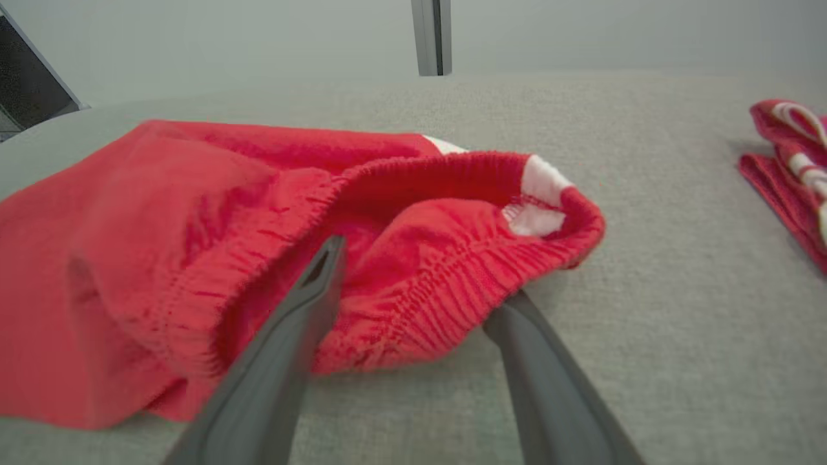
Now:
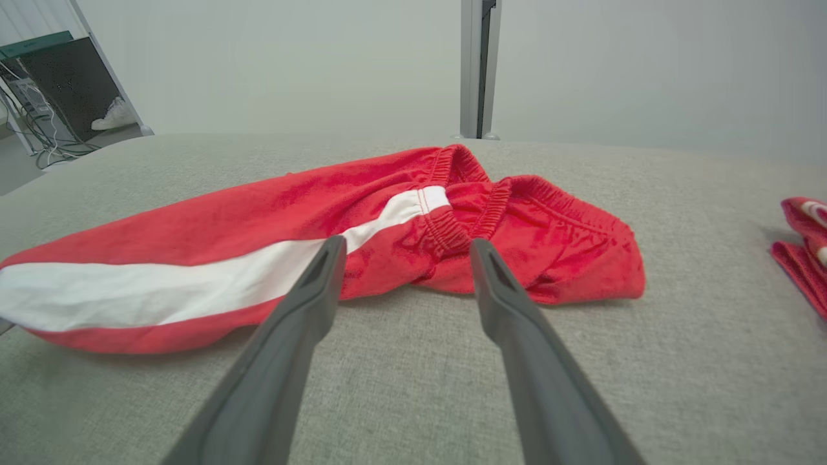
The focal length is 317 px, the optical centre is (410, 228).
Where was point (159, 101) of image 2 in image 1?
[90, 73]
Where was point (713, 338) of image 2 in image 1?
[667, 268]
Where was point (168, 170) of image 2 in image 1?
[80, 145]
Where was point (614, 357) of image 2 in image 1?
[550, 301]
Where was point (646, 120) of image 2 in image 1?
[615, 44]
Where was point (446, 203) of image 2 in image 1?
moved
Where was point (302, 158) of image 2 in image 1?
[224, 114]
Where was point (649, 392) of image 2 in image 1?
[589, 338]
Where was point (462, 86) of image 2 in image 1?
[415, 22]
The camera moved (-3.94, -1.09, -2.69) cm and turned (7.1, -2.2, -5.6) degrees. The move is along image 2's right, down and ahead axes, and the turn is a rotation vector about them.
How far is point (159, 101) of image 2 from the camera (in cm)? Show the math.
In image 1: (90, 73)
Lens distortion: too large to triangulate
Depth ~ 85.9 cm
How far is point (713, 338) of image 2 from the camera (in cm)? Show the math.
In image 1: (667, 268)
Lens distortion: too large to triangulate
Depth ~ 15.1 cm
